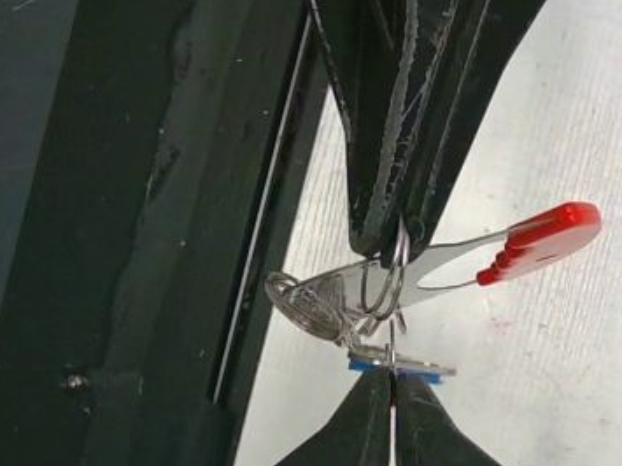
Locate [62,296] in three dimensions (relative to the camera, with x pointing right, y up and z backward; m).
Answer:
(-0.144, -0.039, -0.425)

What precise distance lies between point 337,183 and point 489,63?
278 millimetres

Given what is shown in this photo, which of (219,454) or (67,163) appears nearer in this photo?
(219,454)

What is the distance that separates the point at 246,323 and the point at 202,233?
5.8 centimetres

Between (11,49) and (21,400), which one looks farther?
(11,49)

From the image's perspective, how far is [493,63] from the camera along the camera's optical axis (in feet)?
0.41

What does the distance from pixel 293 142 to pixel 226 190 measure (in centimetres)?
4.7

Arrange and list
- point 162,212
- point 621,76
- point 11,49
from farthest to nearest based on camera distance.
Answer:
point 11,49
point 162,212
point 621,76

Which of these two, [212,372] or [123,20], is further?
[123,20]

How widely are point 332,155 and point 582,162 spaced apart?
0.465 feet

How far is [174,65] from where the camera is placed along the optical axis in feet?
1.42

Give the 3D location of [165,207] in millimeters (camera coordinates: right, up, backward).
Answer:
(-83, 14, -421)

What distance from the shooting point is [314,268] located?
397 mm

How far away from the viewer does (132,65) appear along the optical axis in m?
0.44

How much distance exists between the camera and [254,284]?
0.41m

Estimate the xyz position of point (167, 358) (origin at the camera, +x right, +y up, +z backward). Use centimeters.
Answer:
(-8.2, -7.3, -40.8)

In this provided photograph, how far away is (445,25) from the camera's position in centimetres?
12.3

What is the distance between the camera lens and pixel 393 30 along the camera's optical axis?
0.457ft

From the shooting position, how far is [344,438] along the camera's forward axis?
0.10m

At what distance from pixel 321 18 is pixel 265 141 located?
0.26 meters

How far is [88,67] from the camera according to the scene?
44.2 cm

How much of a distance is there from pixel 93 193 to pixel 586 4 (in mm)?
305

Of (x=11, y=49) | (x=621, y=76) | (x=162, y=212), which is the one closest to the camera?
(x=621, y=76)
